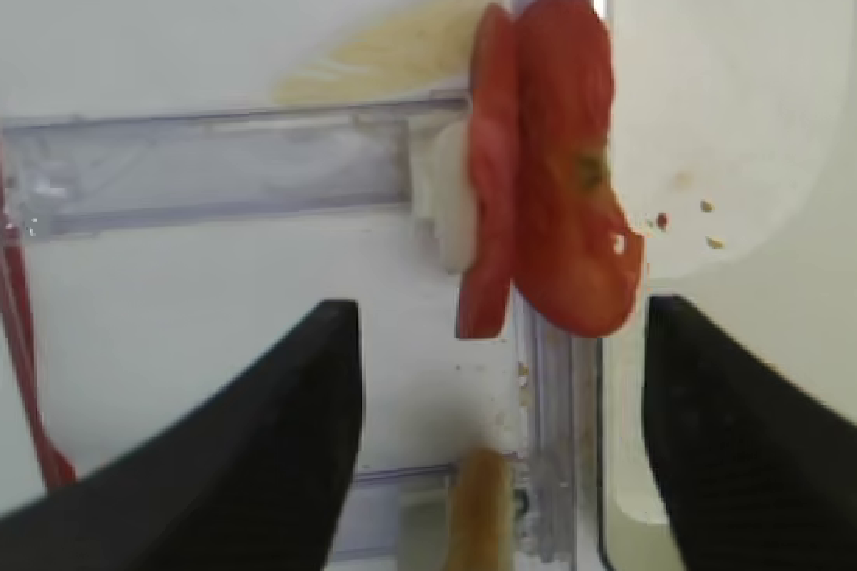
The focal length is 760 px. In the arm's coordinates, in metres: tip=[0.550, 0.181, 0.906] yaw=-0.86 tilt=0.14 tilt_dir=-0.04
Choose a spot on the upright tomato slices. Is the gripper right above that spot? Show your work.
Upright tomato slices: at (548, 212)
Going straight down, the gripper lands at: (472, 210)
Gap right in the image ~ 0.020 m
Gap up in the image ~ -0.003 m
Image right, in the arm's axes = (cos(yaw), sin(yaw)) = (cos(-0.86), sin(-0.86)) = (0.652, -0.758)
Image up, in the arm's axes = (-sin(yaw), cos(yaw)) = (0.758, 0.652)
Move = gap right * image right + gap up * image up = 0.020 * (0.652, -0.758) + (-0.003) * (0.758, 0.652) = (0.011, -0.017) m
Goal = tip + move = (0.550, 0.181) + (0.011, -0.017) = (0.561, 0.164) m
Distance to move = sqrt(0.011**2 + (-0.017)**2) = 0.02025 m
Lined up (within 0.02 m)? 0.02025 >= 0.02, so no
